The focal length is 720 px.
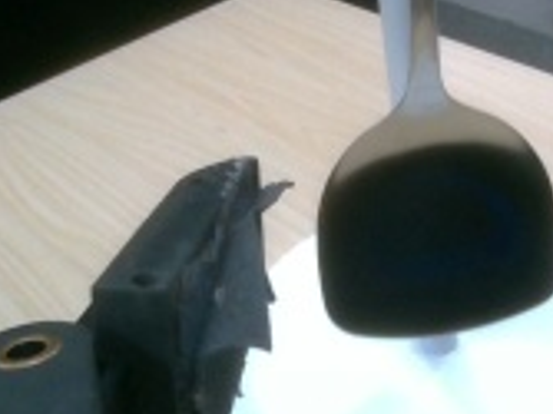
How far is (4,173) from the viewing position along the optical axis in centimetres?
54.9

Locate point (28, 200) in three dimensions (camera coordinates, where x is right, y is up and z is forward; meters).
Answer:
(-0.164, 0.006, 0.520)

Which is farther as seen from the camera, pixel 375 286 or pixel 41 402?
pixel 375 286

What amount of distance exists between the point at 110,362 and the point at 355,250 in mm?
159

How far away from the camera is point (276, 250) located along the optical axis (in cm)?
43.8

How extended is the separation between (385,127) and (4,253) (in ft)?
1.103

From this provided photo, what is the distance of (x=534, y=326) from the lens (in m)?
0.349

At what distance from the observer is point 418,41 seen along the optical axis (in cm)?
21.7

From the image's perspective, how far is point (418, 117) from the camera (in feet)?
0.695

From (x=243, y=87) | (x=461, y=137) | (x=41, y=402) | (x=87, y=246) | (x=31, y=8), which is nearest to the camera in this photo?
(x=41, y=402)

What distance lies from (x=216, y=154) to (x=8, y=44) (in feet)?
2.642

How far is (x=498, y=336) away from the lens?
34.9 centimetres

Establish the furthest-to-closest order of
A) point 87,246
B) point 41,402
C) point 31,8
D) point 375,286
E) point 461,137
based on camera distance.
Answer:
point 31,8
point 87,246
point 375,286
point 461,137
point 41,402

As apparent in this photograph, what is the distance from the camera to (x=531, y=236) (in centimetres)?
22.2

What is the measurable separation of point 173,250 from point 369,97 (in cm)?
48.2

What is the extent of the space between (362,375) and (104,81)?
387 mm

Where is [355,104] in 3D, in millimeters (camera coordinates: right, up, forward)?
(61, 78, 541)

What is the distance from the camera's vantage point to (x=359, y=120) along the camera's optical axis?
523 mm

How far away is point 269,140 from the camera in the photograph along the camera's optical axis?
52.3cm

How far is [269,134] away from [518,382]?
270 millimetres

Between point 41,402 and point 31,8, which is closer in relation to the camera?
point 41,402

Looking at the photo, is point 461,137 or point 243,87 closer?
point 461,137

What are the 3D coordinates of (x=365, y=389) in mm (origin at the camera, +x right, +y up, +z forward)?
(43, -85, 340)
